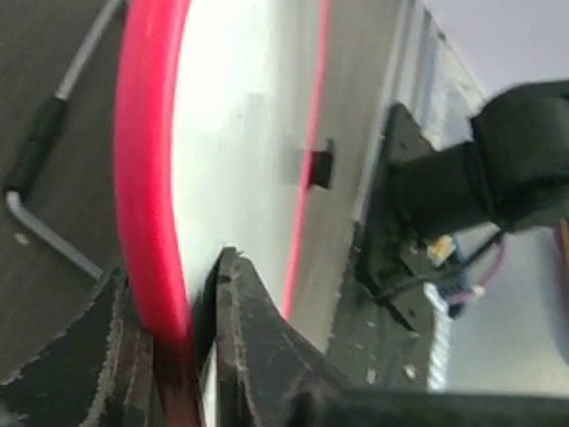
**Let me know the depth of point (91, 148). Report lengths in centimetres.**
32.9 cm.

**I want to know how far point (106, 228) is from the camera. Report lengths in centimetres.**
32.3 cm.

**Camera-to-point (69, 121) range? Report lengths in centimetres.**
32.2 cm.

